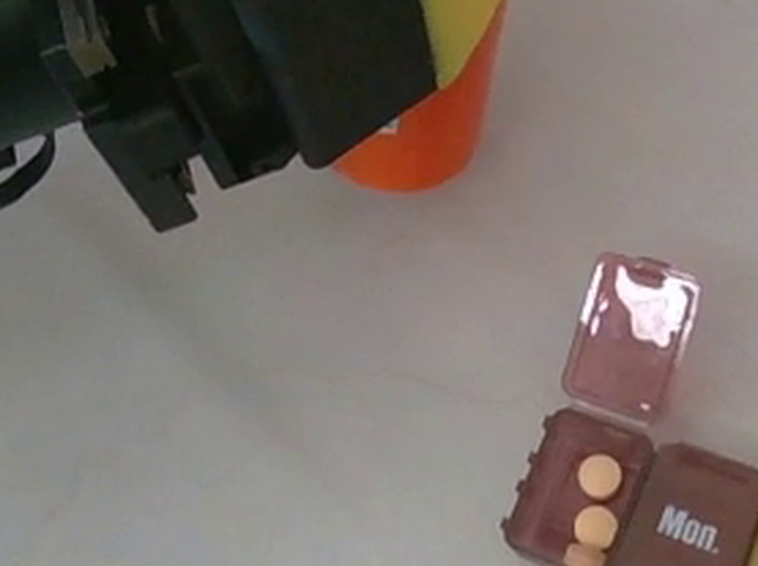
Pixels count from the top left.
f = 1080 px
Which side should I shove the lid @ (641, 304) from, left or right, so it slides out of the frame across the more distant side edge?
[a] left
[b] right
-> b
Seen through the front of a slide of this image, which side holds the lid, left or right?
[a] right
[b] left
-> a
